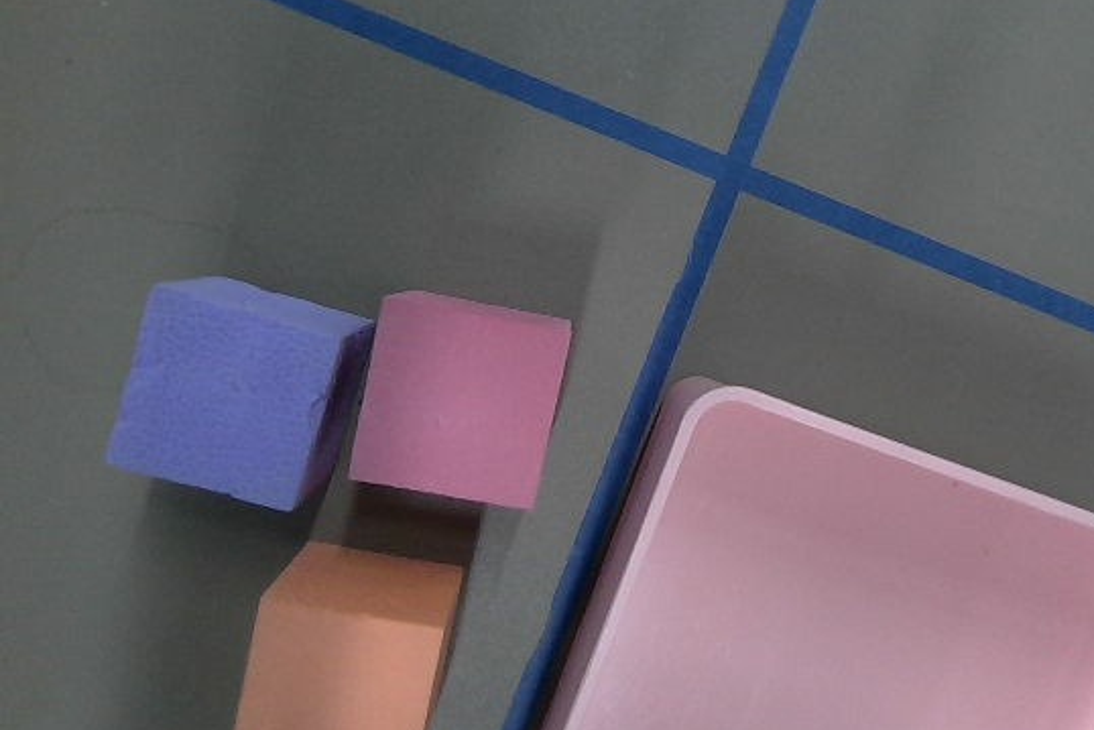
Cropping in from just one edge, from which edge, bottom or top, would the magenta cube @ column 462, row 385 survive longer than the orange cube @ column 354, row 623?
bottom
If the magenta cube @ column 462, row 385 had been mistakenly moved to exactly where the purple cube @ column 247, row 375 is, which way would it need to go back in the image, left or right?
right
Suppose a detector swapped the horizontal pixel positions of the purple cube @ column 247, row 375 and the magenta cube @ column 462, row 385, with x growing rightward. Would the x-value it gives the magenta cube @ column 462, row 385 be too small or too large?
too small
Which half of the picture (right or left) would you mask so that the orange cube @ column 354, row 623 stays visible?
right
